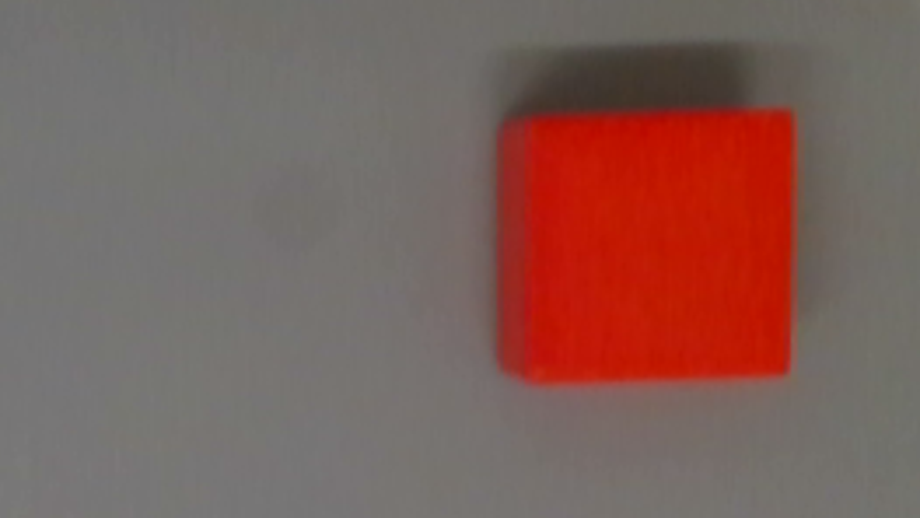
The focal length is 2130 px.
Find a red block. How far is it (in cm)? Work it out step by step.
Position in the image: (641, 222)
Opposite edges: (497, 250), (791, 242)
Apparent size = sqrt((791 - 497)^2 + (250 - 242)^2) = 294 px
Physical size: about 4.7 cm
Depth = focal length * physical size / apparent size = 2130 * 4.7 / 294 = 34.1 cm
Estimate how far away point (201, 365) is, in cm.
36.7
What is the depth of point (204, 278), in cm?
36.6
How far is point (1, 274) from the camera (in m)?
0.364
